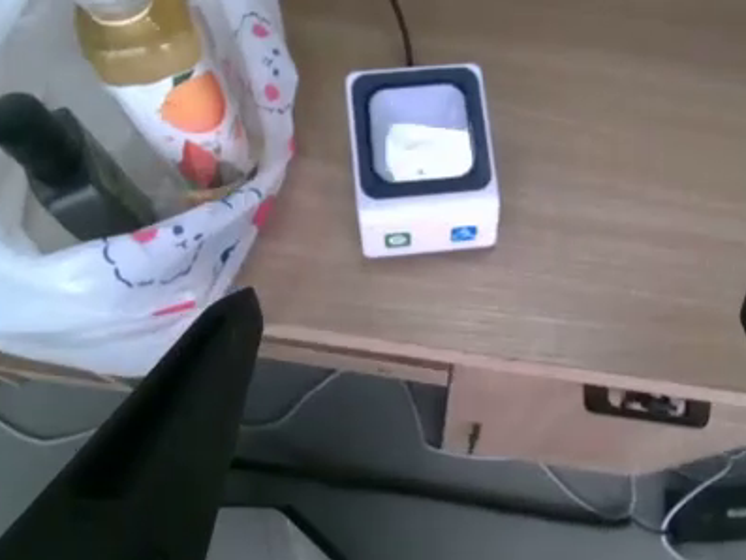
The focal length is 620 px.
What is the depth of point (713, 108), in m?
0.506
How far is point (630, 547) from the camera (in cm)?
108.6
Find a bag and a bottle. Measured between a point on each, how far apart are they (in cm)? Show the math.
Bag: pixel (87, 307), depth ≈ 34.2 cm
Bottle: pixel (83, 188), depth ≈ 34.4 cm
Offset in the image plane ≈ 6.7 cm
Depth offset = 34.4 - 34.2 = 0.2 cm
Distance = √(offset in the image plane² + depth offset²) = √(6.7² + 0.2²) = 6.7 cm
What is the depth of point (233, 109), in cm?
39.6
